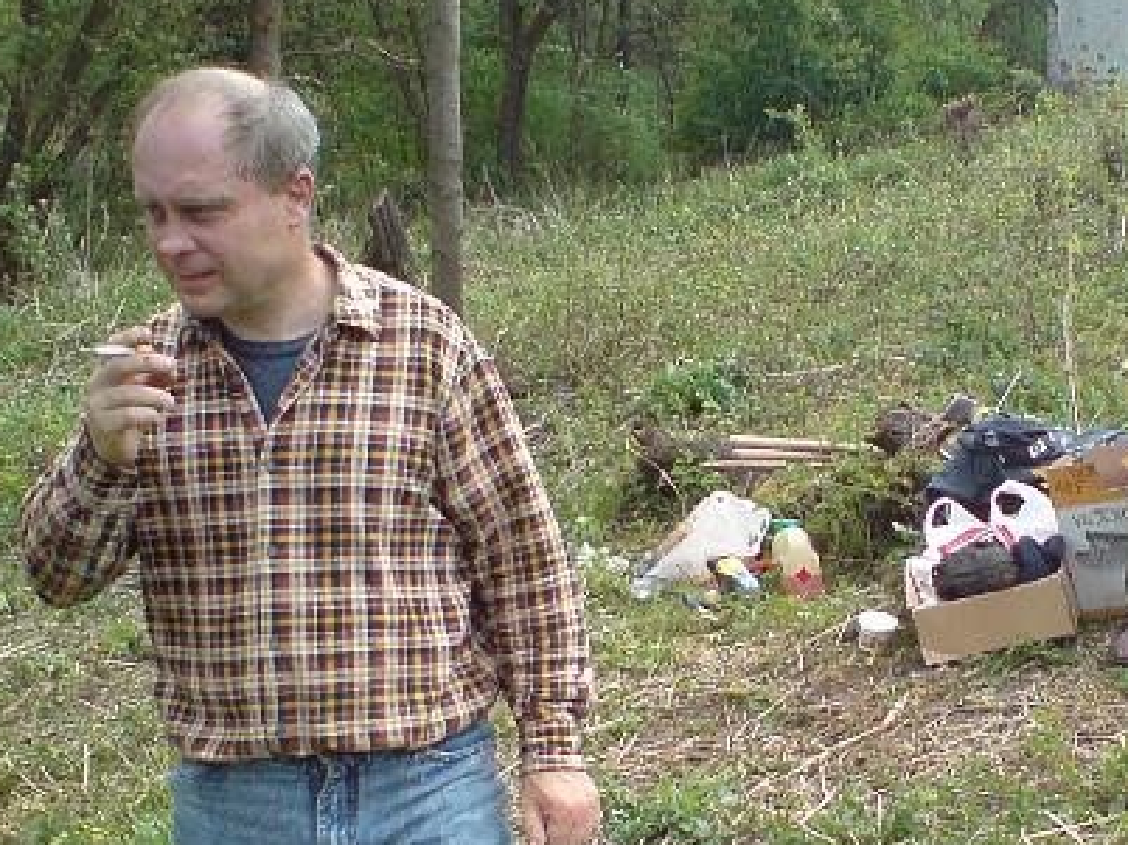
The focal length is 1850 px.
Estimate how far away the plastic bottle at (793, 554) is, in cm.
687.1
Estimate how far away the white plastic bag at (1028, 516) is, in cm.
616.2
